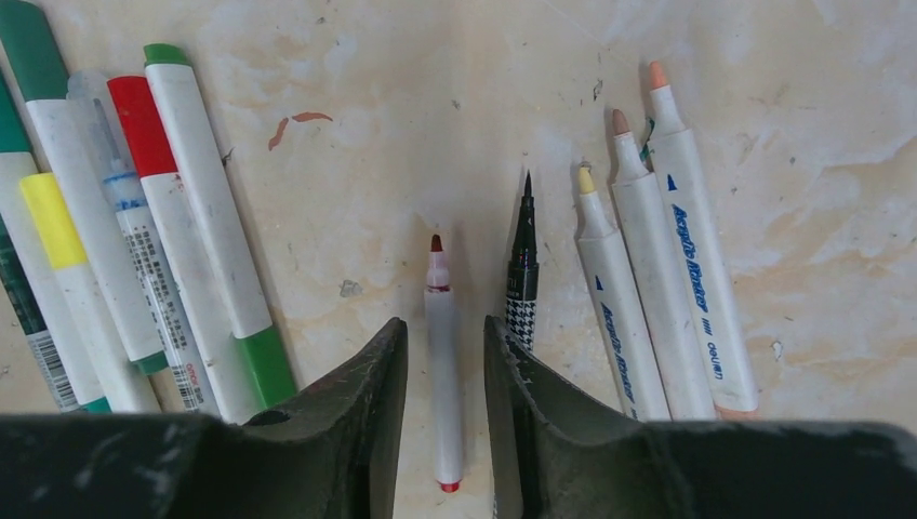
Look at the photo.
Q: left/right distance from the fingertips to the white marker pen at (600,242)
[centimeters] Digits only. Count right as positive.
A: +4.5
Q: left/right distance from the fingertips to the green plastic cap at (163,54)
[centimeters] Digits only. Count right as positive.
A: -8.3
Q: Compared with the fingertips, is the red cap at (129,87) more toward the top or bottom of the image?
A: top
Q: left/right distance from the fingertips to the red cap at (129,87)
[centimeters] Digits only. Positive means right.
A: -9.5
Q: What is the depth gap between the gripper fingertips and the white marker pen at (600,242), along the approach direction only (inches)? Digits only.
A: 0.4
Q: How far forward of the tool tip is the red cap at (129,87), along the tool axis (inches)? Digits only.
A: 2.0
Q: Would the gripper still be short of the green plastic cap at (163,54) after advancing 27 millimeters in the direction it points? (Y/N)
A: Y
